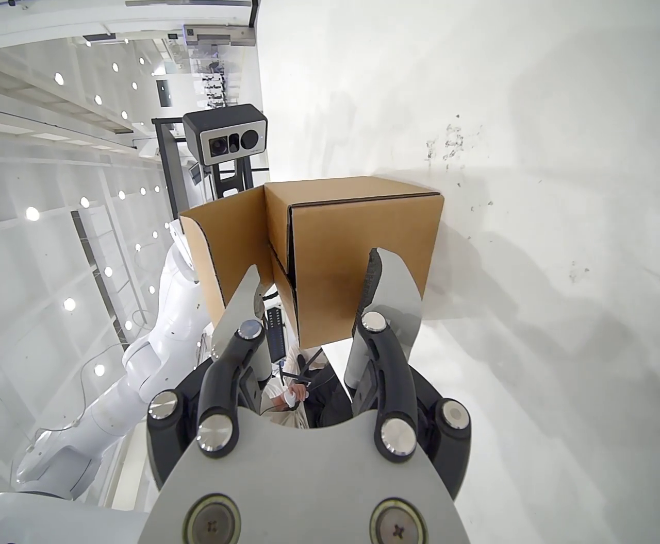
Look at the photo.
For the spot at 426,420 and the spot at 393,110, which is farther from the camera? The spot at 393,110 is farther.
Tell me the depth offset from the spot at 499,280 to the spot at 86,353. Measure in metres. My estimate is 3.672 m.
What distance is the spot at 116,97 from the camera at (metres)? Close to 4.118 m.
